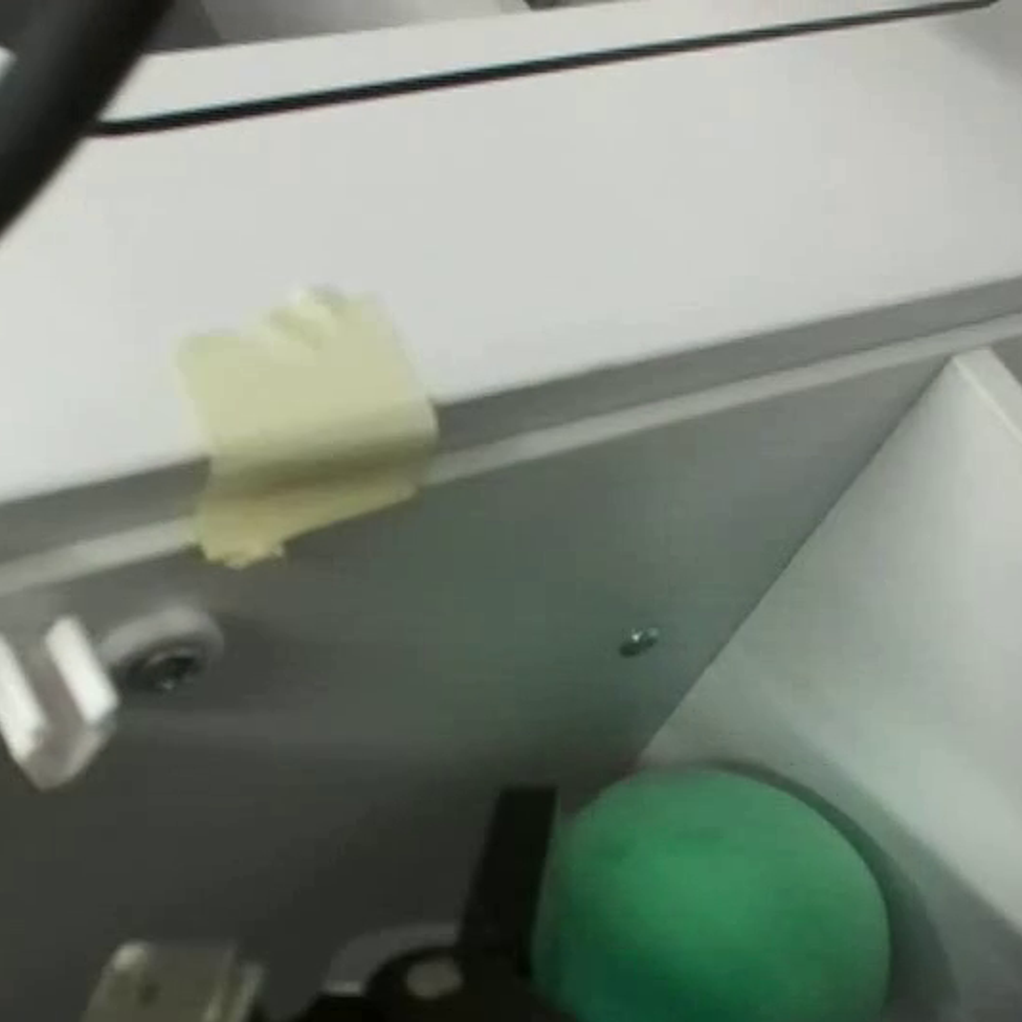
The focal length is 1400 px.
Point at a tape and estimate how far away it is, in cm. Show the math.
Location: (311, 404)
Endpoints: (256, 325), (334, 521)
Apparent size = √((334 − 256)² + (521 − 325)²) = 211 px
Physical size ≈ 2.1 cm
Depth = focal length × physical size ÷ apparent size = 1400 × 2.1 ÷ 211 = 13.9 cm
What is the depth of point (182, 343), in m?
0.132
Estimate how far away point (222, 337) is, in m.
0.135
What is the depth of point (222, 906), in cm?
22.2
